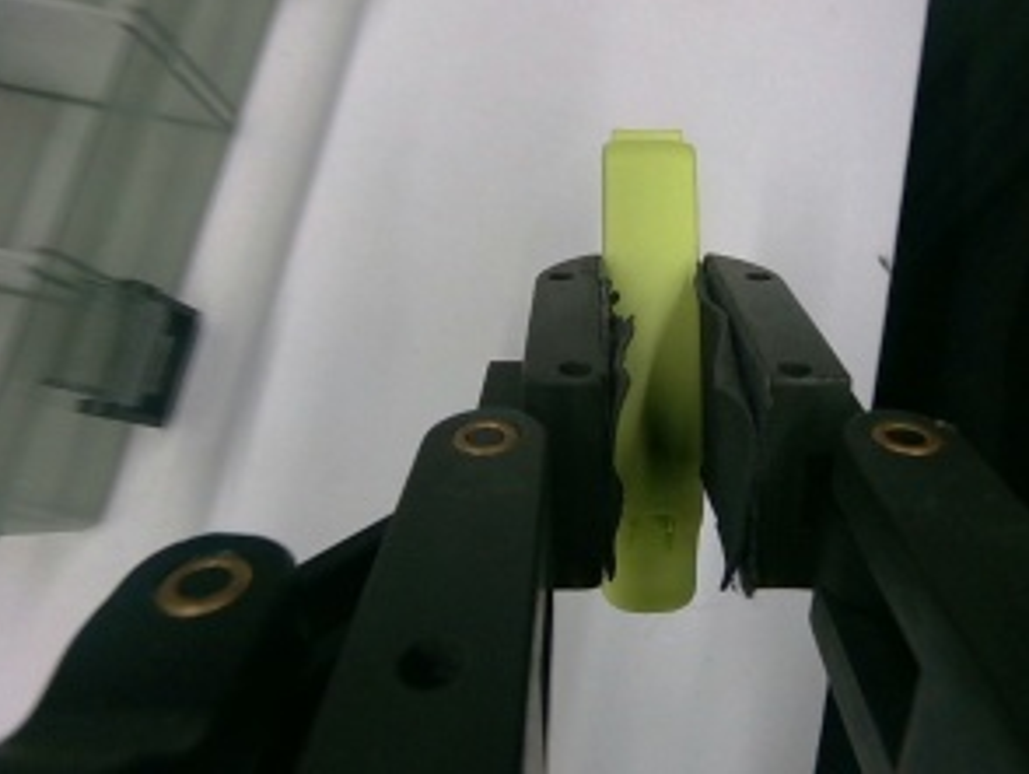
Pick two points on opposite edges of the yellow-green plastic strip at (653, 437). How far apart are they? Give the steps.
True size ≈ 6.1 cm
Opposite edges: (650, 134), (655, 610)
Size in pixels = √((655 − 650)² + (610 − 134)²) = 476 px
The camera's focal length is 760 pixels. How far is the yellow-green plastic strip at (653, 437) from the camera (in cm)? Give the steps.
Depth = focal length × true size / size in pixels = 760 × 6.1 / 476 = 9.7 cm
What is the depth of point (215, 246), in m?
0.17
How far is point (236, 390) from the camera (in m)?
0.17
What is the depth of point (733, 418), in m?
0.09
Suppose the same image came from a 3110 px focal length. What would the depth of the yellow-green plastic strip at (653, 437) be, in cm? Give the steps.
Depth = focal length × true size / size in pixels = 3110 × 6.1 / 476 = 39.9 cm
